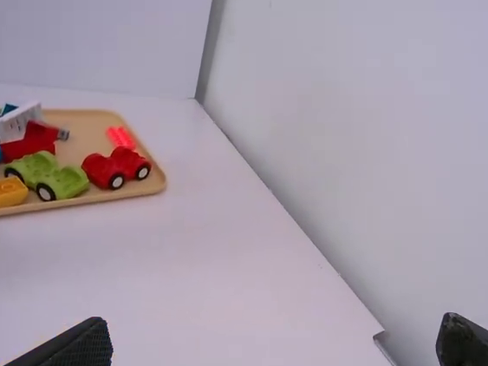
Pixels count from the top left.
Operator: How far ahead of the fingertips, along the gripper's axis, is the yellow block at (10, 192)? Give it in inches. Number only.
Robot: 12.0
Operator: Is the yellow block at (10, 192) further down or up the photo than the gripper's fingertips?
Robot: up
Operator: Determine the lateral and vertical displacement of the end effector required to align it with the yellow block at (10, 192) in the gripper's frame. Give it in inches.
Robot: left by 12.5, then down by 3.4
